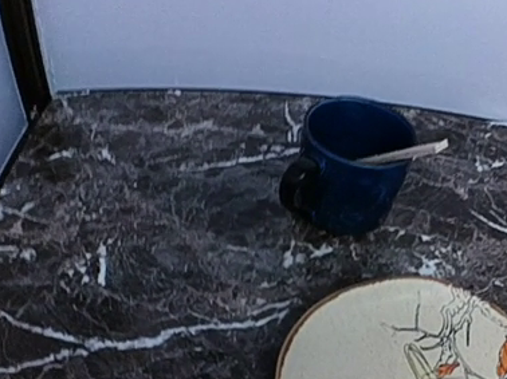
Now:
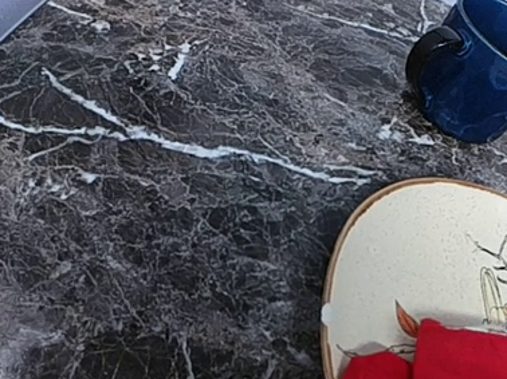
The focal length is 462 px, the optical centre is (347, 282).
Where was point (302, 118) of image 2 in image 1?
[217, 278]
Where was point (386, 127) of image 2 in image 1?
[288, 254]
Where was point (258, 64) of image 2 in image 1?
[165, 243]
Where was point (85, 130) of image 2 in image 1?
[53, 356]
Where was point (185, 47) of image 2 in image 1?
[102, 250]
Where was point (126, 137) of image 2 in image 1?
[88, 351]
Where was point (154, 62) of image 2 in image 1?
[83, 274]
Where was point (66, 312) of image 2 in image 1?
out of view
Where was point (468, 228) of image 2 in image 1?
[381, 317]
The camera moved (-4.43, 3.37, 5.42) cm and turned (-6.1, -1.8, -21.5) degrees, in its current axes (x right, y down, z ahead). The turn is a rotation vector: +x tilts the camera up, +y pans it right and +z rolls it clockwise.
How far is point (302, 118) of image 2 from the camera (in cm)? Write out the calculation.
Same point in image 1: (217, 278)
Lens distortion: too large to triangulate
Depth by eye ≈ 28.4 cm
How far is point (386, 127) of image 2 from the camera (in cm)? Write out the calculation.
Same point in image 1: (288, 254)
Lens distortion: too large to triangulate
Depth by eye ≈ 30.7 cm
